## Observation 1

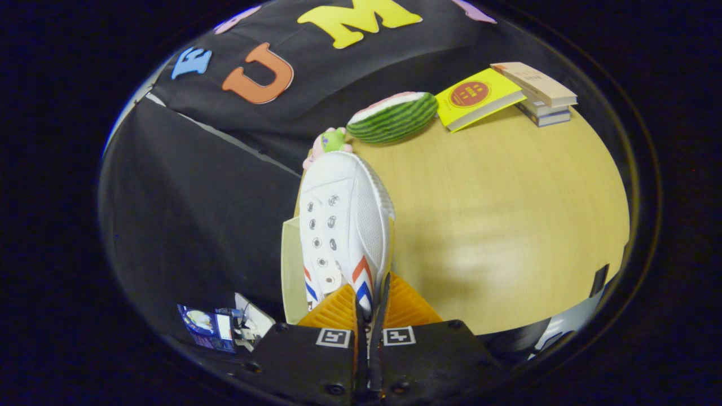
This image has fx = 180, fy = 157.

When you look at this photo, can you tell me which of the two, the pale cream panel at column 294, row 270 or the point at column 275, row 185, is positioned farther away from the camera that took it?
The point at column 275, row 185
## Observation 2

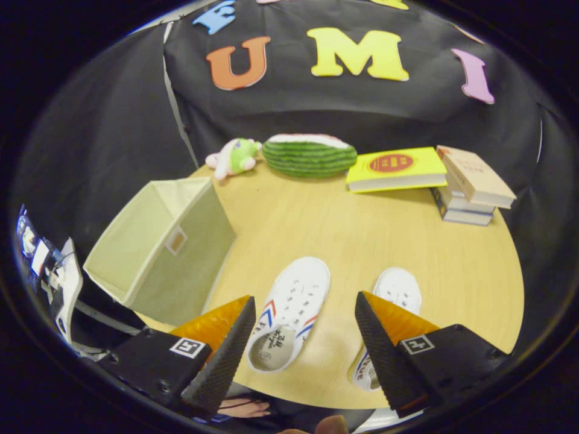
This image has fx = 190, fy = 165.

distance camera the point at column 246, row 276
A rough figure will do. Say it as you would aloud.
Thirty-six centimetres
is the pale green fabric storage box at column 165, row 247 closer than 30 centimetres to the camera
Yes
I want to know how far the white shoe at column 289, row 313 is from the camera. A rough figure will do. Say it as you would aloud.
Twenty-three centimetres
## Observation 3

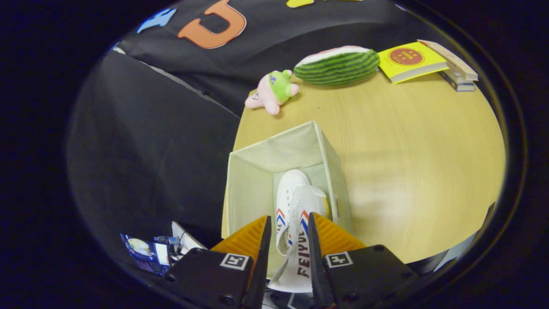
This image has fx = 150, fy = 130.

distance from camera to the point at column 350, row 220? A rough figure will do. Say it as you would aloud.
Twenty-four centimetres
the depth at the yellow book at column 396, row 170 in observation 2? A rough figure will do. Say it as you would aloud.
Forty-three centimetres
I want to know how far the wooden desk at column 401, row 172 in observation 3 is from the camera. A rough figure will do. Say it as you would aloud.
Twenty-three centimetres
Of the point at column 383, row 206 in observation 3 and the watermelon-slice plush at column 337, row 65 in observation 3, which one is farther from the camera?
The watermelon-slice plush at column 337, row 65 in observation 3
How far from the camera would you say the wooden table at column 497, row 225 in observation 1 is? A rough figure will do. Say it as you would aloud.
Twenty-nine centimetres
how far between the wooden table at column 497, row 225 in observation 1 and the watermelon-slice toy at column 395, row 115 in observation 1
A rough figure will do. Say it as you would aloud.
Thirty-nine centimetres
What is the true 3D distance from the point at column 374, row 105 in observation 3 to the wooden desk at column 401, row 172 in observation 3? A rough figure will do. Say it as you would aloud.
Twenty-two centimetres
